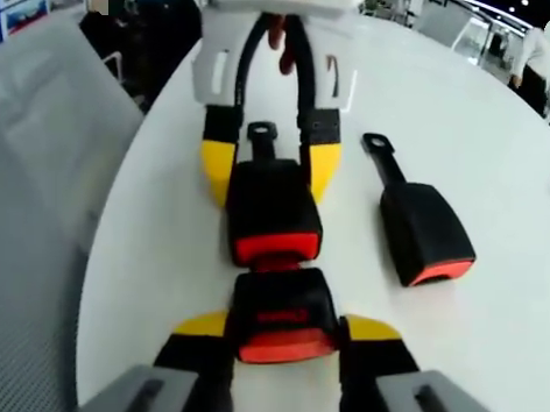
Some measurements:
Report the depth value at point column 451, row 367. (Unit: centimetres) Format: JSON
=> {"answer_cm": 10.0}
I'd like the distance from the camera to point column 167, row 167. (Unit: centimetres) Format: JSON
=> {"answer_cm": 20.7}
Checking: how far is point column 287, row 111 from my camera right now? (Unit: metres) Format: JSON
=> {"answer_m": 0.266}
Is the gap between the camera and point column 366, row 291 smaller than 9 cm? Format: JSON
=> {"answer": false}
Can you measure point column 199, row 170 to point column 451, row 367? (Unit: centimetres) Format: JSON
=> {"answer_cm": 24.3}
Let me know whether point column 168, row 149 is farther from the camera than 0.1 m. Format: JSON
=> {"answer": true}
